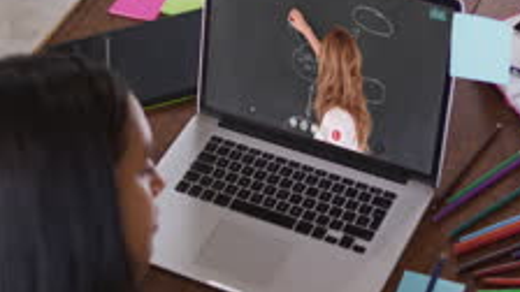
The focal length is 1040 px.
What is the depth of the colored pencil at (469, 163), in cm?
130.5
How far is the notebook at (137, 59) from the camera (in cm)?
147.1
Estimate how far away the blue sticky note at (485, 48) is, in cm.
120.5
